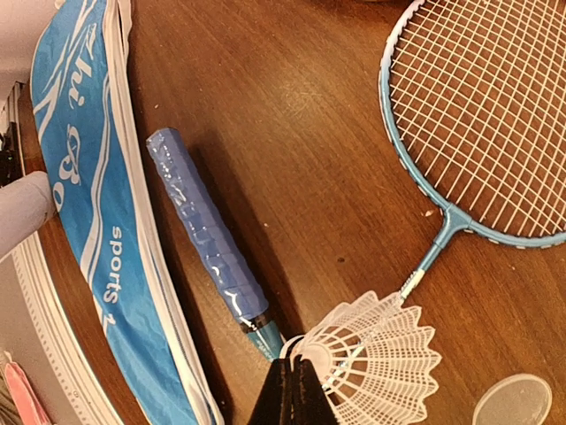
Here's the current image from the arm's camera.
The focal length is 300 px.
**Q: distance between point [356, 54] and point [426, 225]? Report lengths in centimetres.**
Around 13.1 centimetres, point to point.

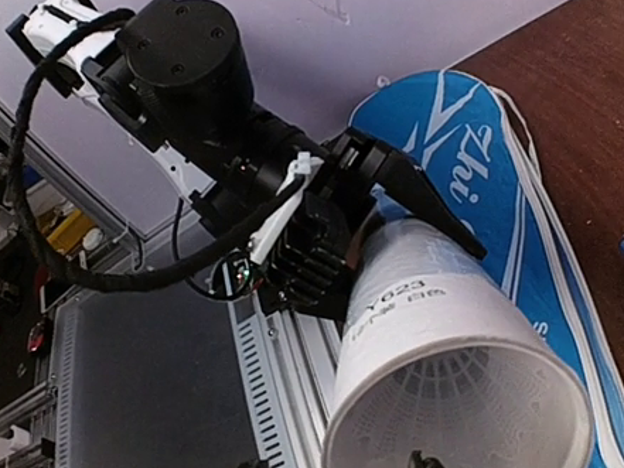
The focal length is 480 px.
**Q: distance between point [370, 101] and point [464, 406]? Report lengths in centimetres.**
Around 62.5 centimetres, point to point.

